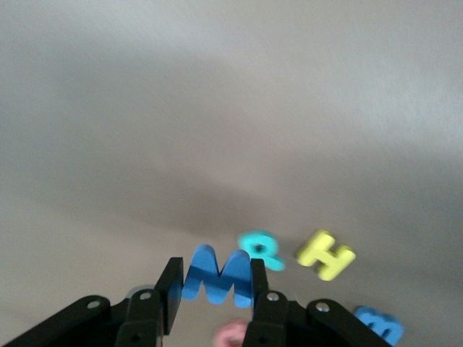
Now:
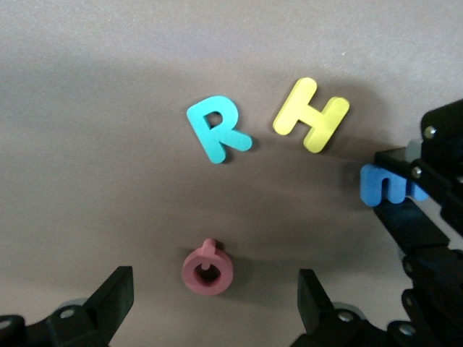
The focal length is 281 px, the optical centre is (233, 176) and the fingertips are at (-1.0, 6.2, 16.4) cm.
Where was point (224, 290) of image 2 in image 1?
out of view
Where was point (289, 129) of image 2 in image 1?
[310, 263]
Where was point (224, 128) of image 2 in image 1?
[265, 255]
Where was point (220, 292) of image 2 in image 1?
out of view
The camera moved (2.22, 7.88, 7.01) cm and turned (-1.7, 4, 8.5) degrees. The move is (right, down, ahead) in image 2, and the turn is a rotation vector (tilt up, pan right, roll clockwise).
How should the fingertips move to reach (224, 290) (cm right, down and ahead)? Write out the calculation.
In image 1: out of view, so can't triangulate
Depth ≈ 19.0 cm
Right of the camera = (x − centre x) × depth / focal length = (224 − 233) × 19.0 / 281 = -0.6 cm
Down from the camera = (y − centre y) × depth / focal length = (290 − 176) × 19.0 / 281 = 7.7 cm
From the fingertips = (right, down, depth) − fingertips = (-0.6, 7.7, 19.0) − (-1.0, 6.2, 16.4) = (0.4, 1.5, 2.6) cm
Between the fingers? no
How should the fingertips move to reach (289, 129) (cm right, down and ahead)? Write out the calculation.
In image 1: (310, 263)
Lens distortion: small
Without the rotation = (310, 263) rotated by (1.7, -4, -8.5) degrees = (300, 242)
Disparity in y = 242 − 129 = 113 px
Pixels from centre = 242 − 176 = 66 px
Depth = (focal length × move down − pixels from centre × move ahead) / disparity = (281 × 7.88 − 66 × 7.01) / 113 = (2214.28 − 462.66) / 113 = 1751.62 / 113 = 15.5 cm
Right of the camera = (x − centre x) × depth / focal length = (289 − 233) × 15.5 / 281 = 3.1 cm
Down from the camera = (y − centre y) × depth / focal length = (129 − 176) × 15.5 / 281 = -2.6 cm
From the fingertips = (right, down, depth) − fingertips = (3.1, -2.6, 15.5) − (-1.0, 6.2, 16.4) = (4.1, -8.8, -0.9) cm
Between the fingers? no
